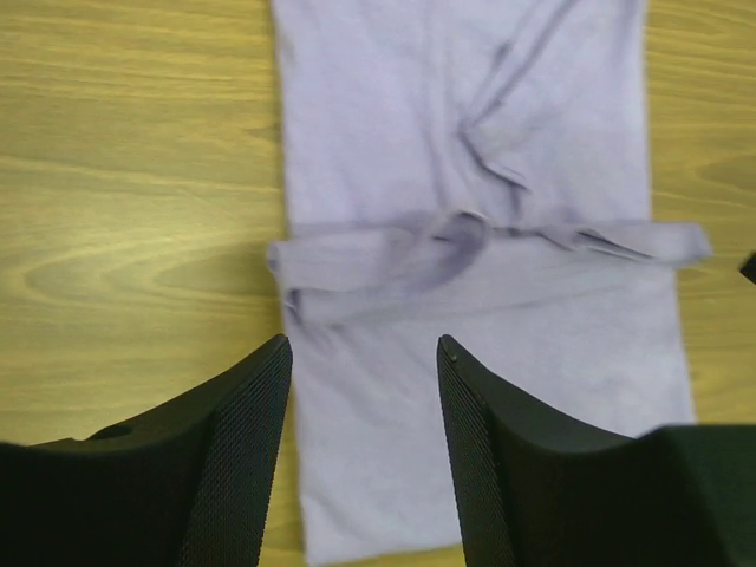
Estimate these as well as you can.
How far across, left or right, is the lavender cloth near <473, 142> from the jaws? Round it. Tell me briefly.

Should be 6 cm right.

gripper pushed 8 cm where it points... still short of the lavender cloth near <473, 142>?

yes

